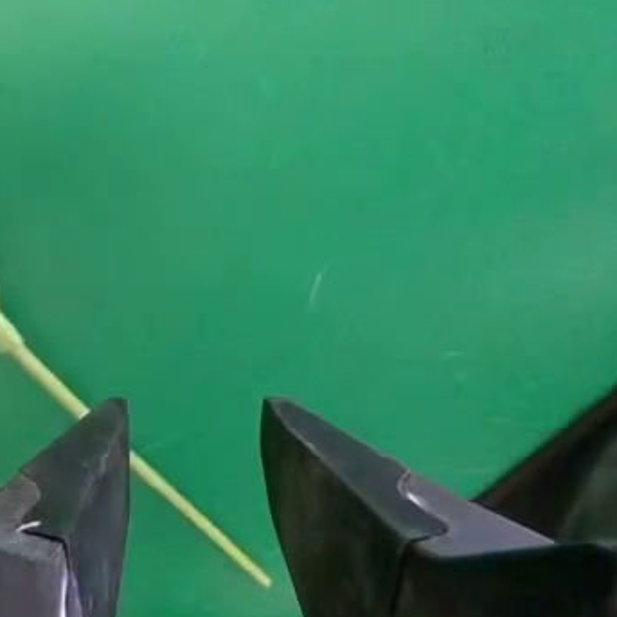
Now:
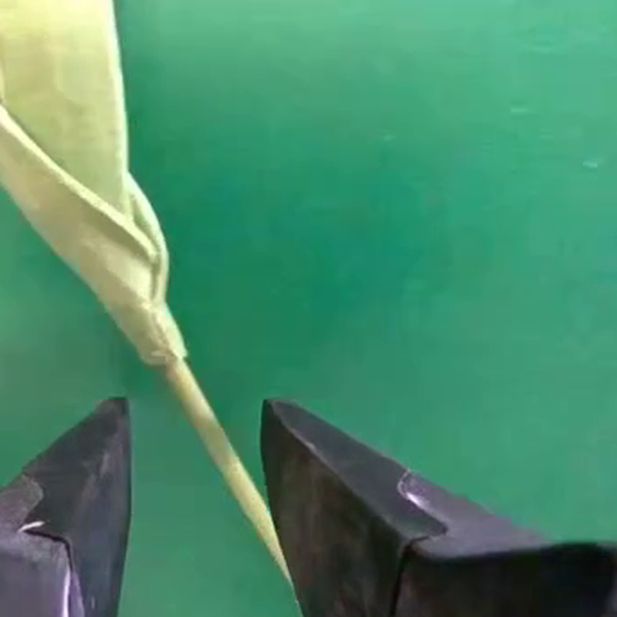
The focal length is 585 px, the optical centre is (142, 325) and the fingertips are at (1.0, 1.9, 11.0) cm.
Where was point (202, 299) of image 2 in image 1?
[24, 289]
